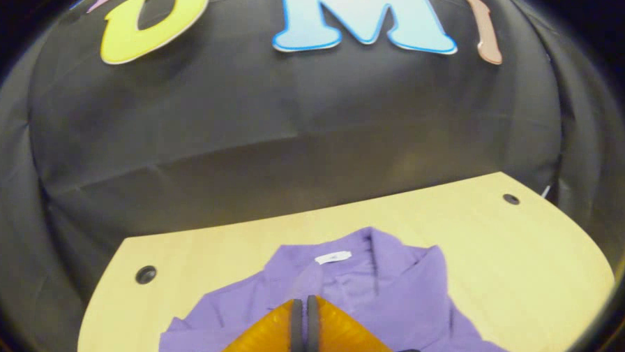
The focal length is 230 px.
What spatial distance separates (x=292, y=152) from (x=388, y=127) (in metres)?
0.22

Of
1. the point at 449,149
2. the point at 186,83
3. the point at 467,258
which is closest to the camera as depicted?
the point at 467,258

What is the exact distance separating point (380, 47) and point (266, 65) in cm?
24.0

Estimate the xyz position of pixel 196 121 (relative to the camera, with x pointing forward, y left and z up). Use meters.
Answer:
(0.408, 0.238, 0.133)

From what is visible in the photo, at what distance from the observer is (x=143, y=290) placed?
0.28m

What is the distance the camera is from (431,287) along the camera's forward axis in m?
0.23

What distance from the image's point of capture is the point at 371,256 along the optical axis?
34.3cm

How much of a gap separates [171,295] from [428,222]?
0.53 meters

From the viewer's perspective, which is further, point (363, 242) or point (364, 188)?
point (364, 188)

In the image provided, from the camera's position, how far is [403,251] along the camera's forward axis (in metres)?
0.33

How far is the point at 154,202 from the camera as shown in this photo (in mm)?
455

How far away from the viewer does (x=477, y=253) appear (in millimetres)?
309

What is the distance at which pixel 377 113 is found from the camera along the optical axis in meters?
0.45

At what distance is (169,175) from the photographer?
1.433ft

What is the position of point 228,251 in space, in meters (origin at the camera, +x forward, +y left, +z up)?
(0.400, 0.169, -0.170)

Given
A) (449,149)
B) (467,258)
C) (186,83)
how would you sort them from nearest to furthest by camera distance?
(467,258) < (186,83) < (449,149)

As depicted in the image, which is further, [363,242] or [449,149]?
[449,149]

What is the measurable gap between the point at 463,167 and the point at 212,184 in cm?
66.2

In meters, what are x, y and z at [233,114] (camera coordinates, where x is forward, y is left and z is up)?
(0.413, 0.156, 0.144)

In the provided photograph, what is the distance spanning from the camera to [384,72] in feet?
1.35

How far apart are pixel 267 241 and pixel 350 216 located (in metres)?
0.19

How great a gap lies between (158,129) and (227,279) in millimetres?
386
